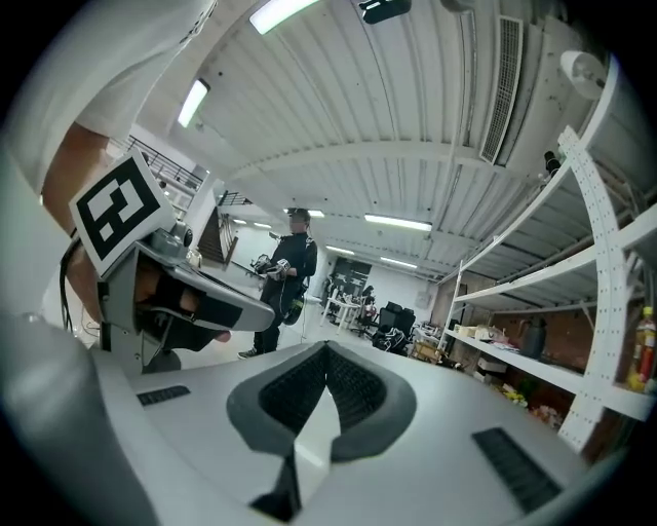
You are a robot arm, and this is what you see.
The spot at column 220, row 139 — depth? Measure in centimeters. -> Around 216.3 centimeters
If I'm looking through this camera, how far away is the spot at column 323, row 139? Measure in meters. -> Around 1.813 meters
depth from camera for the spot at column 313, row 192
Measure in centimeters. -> Around 330.4 centimeters
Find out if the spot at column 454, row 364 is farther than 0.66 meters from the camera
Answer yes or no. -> Yes
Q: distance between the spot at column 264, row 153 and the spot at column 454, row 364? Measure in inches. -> Around 170.6 inches
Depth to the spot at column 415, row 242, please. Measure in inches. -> Around 151.1 inches
